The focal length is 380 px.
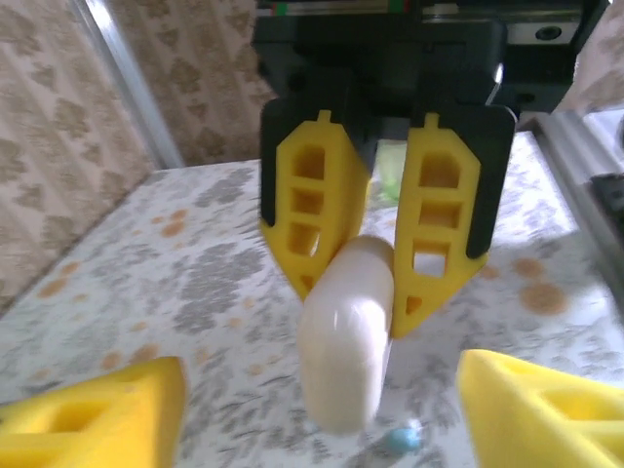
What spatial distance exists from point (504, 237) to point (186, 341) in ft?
1.183

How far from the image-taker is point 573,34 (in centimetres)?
10.0

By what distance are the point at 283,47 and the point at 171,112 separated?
0.749 m

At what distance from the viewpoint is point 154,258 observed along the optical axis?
53.4cm

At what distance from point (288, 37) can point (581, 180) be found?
0.489 m

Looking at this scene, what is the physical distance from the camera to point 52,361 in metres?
0.417

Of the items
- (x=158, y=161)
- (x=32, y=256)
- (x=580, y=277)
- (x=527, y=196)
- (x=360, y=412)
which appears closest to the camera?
(x=360, y=412)

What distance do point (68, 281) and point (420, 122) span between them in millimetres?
586

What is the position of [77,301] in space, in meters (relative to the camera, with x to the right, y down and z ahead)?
(-0.312, 0.088, 0.494)

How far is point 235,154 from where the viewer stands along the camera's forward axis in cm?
80.3

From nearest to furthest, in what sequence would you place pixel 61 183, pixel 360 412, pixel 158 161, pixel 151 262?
1. pixel 360 412
2. pixel 151 262
3. pixel 61 183
4. pixel 158 161

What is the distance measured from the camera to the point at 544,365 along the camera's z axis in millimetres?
295

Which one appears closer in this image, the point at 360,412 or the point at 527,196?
the point at 360,412

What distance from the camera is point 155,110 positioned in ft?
2.537

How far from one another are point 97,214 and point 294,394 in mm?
544

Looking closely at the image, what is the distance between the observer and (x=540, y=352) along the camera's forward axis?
0.995ft

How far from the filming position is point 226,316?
415 millimetres

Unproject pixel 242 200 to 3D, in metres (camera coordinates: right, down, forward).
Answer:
(-0.118, -0.055, 0.615)

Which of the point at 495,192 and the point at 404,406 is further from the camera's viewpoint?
the point at 404,406

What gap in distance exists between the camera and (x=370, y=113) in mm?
139

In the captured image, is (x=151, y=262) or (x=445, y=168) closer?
(x=445, y=168)

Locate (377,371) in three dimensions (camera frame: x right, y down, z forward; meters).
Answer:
(0.015, 0.034, 0.093)

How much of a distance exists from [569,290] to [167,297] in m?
0.430
